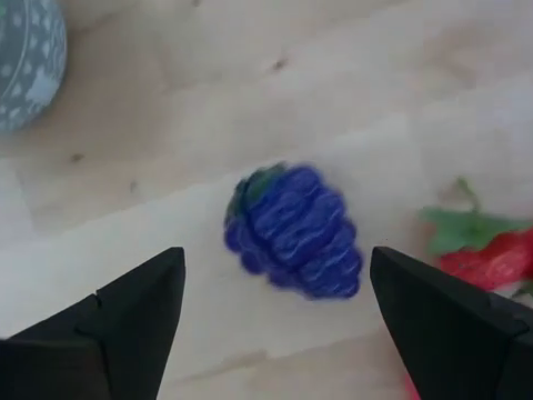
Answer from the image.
- left/right distance from the fingertips to the plant pot at pixel (x=23, y=50)
Answer in m.
- 0.098 m left.
- left/right distance from the fingertips to the strawberries at pixel (x=512, y=250)
Answer in m.
- 0.088 m right.
- How far is the plant pot at pixel (x=23, y=50) in front of your fingers, counting only the gripper's forward direction? Answer in m.
- 0.053 m.
- Up or down, and how much, to bring the fingers in line with the plant pot at pixel (x=23, y=50) in the wrist camera picture? Answer in m.
- 0.064 m up.
